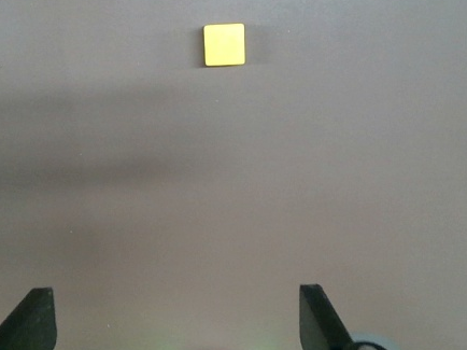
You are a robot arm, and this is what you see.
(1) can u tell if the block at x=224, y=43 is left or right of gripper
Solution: The answer is right.
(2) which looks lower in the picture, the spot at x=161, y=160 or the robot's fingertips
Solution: In the picture, the robot's fingertips appear lower than the spot at x=161, y=160.
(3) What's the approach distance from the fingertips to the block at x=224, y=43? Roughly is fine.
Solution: I'd say 0.38 m.
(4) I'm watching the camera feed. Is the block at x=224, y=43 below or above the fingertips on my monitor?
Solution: The block at x=224, y=43 appears above the fingertips in the shot.
